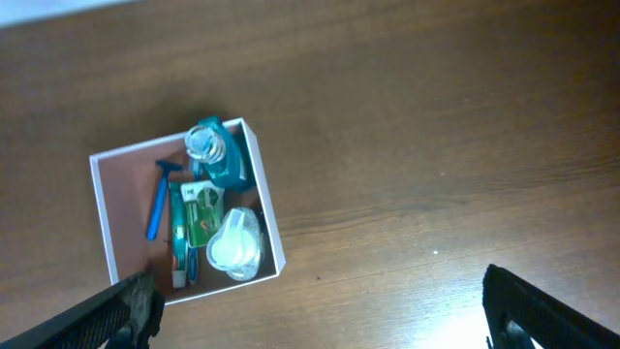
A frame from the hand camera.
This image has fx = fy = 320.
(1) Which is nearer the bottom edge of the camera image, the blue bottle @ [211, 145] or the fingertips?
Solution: the fingertips
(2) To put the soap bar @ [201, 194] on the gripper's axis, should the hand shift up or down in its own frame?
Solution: down
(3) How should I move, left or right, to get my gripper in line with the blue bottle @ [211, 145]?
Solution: left
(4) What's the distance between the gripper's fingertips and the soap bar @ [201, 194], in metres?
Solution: 0.361 m
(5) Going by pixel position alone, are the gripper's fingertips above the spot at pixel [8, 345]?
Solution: yes
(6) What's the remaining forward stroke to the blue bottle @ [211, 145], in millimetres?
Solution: 212 mm
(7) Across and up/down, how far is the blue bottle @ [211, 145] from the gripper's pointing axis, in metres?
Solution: 0.093 m to the left and 0.029 m down
